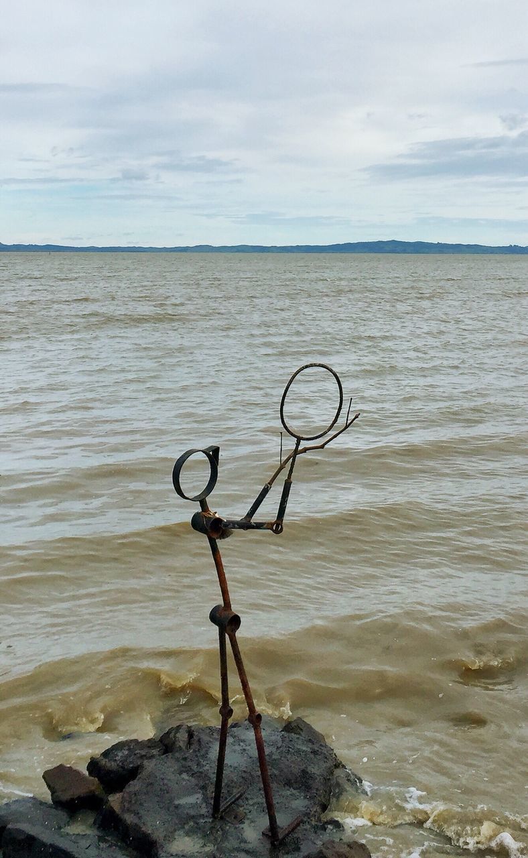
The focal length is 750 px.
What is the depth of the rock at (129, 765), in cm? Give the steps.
Endpoints: (103, 789), (159, 740)
True size ≈ 30.7 cm
Size in pixels = sqrt((159 - 103)^2 + (789 - 740)^2) = 74 px
Depth = focal length * true size / size in pixels = 750 * 30.7 / 74 = 311.1 cm
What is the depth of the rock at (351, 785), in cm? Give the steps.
Endpoints: (339, 764), (339, 800)
True size ≈ 15.4 cm
Size in pixels = 800 - 764 = 36 px
Depth = focal length * true size / size in pixels = 750 * 15.4 / 36 = 320.8 cm
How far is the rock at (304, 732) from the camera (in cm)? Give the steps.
Endpoints: (282, 727), (326, 743)
True size ≈ 21.5 cm
Size in pixels = sqrt((326 - 282)^2 + (743 - 727)^2) = 47 px
Depth = focal length * true size / size in pixels = 750 * 21.5 / 47 = 343.1 cm
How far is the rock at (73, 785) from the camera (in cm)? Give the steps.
Endpoints: (42, 776), (102, 804)
True size ≈ 26.6 cm
Size in pixels = sqrt((102 - 42)^2 + (804 - 776)^2) = 66 px
Depth = focal length * true size / size in pixels = 750 * 26.6 / 66 = 302.3 cm
